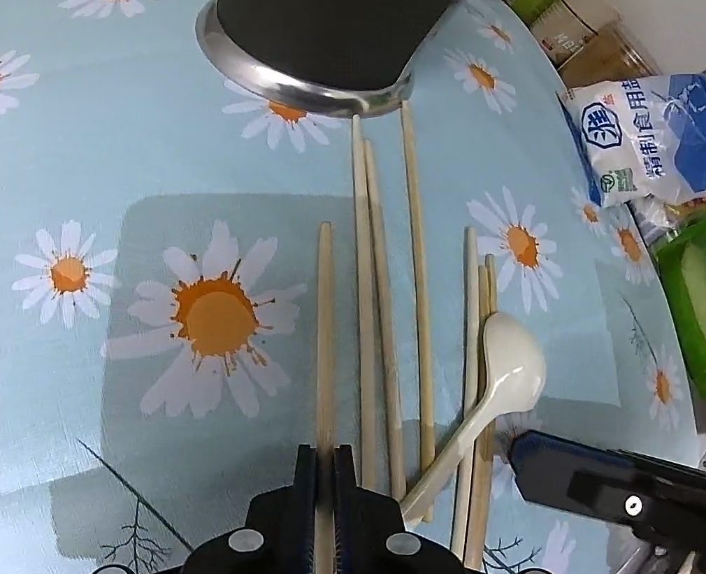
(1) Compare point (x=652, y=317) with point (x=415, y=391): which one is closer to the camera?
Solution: point (x=415, y=391)
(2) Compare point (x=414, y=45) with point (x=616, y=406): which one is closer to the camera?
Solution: point (x=414, y=45)
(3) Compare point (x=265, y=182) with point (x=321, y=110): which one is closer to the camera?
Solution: point (x=265, y=182)
